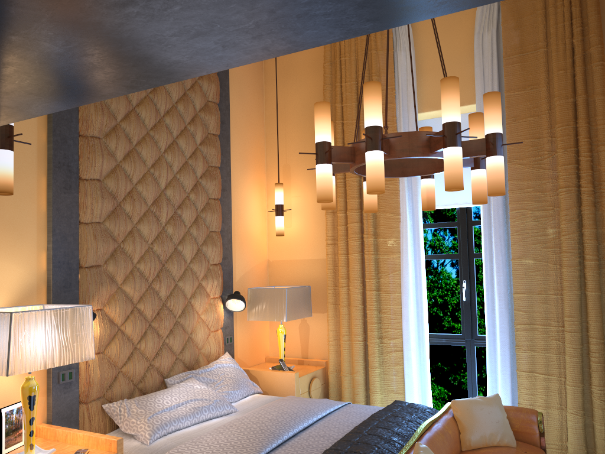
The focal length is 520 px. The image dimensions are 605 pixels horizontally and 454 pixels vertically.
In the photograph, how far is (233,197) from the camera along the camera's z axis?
507 cm

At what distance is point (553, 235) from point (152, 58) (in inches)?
148

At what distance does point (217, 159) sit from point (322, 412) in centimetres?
238

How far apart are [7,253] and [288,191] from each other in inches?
116

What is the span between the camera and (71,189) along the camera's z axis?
3.41m

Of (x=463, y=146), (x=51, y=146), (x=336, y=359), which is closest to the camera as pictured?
(x=463, y=146)

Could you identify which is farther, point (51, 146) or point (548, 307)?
point (548, 307)

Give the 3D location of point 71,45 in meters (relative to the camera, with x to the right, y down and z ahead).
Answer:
(-0.51, -0.43, 1.16)

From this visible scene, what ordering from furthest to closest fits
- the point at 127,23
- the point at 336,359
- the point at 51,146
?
the point at 336,359 > the point at 51,146 > the point at 127,23

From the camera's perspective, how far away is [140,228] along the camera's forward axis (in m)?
3.89

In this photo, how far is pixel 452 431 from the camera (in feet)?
11.0

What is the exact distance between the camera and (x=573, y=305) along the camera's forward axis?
3.98m

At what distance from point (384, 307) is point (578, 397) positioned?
1673 mm

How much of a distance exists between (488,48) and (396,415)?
10.2ft

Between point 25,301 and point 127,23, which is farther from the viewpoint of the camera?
point 25,301

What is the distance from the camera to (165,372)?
4038 mm

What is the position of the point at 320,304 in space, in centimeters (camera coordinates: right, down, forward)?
(18, 67, 526)

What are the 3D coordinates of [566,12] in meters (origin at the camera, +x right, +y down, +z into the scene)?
(2.07, -1.77, 4.11)

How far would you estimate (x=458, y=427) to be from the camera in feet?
11.4

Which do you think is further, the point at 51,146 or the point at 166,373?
the point at 166,373

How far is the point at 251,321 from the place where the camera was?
207 inches

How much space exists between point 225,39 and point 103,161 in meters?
2.71

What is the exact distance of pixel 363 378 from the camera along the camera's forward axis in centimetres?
479
